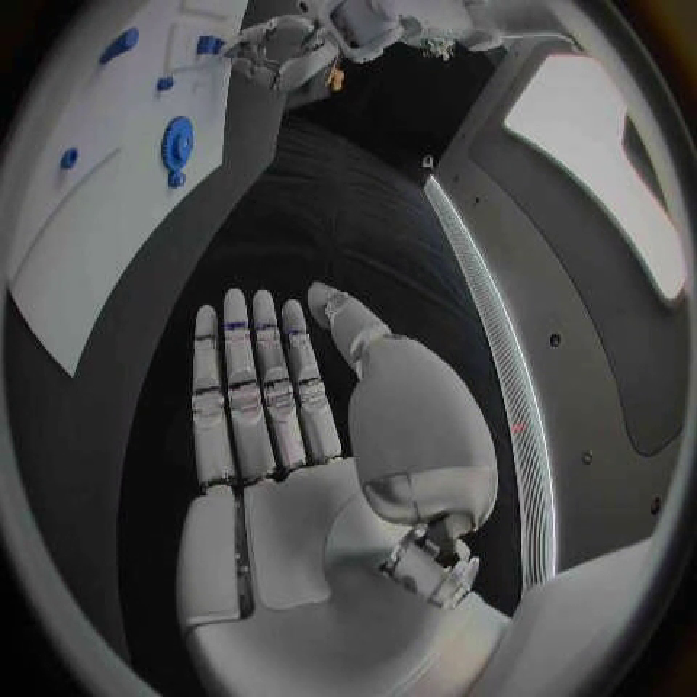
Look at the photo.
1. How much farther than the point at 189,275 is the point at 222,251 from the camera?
0.065 m
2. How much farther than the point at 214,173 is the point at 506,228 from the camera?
1.194 m
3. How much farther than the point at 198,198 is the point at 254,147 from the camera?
0.162 m
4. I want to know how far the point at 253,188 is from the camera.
0.502 m
